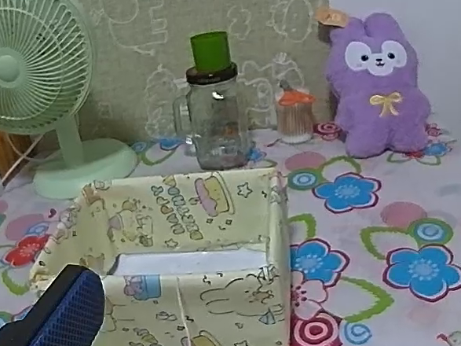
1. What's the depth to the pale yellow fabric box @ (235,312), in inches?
12.9
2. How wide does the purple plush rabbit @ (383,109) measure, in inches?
4.6
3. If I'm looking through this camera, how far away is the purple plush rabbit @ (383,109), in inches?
25.8
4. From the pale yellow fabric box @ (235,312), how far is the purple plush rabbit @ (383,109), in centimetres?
39.7
